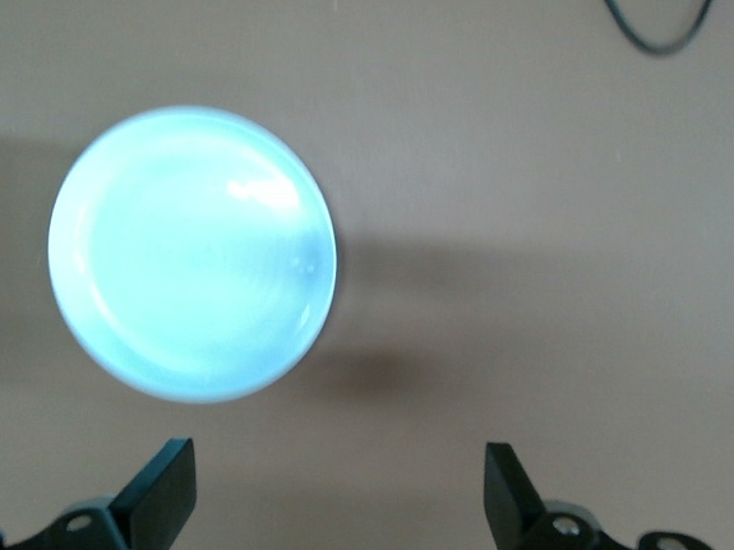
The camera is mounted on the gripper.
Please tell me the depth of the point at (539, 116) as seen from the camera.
12.5 in

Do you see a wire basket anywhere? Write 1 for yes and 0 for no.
0

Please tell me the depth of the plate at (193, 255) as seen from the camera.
13.2 in

